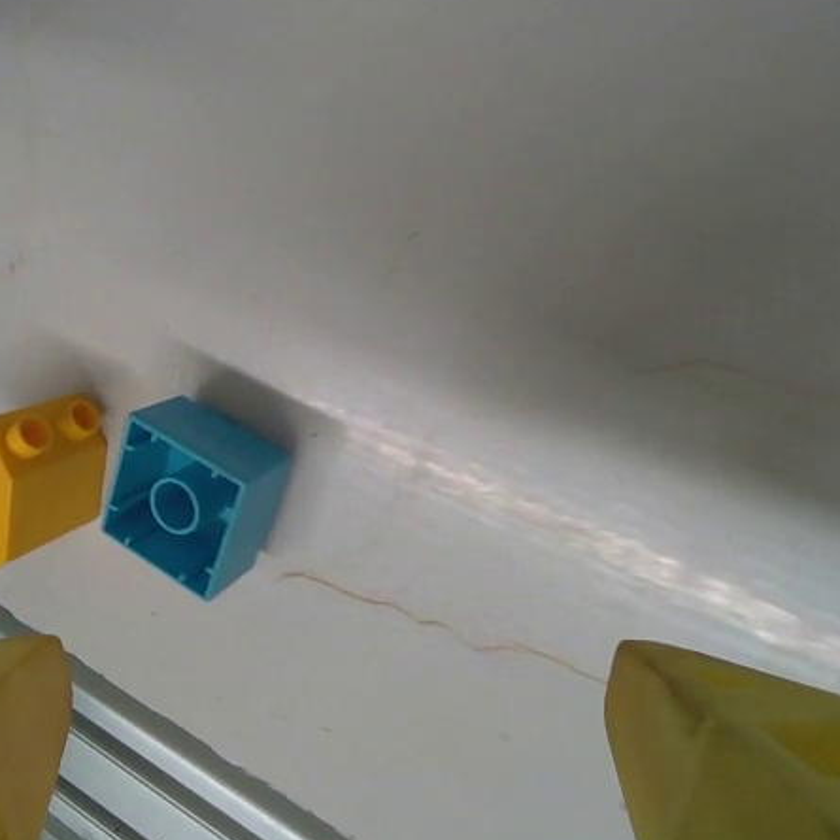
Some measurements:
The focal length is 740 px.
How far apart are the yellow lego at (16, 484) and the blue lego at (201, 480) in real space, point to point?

approximately 45 mm

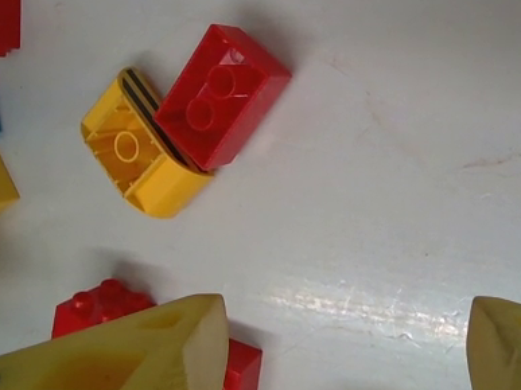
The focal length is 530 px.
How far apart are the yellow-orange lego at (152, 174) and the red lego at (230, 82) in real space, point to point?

approximately 54 mm

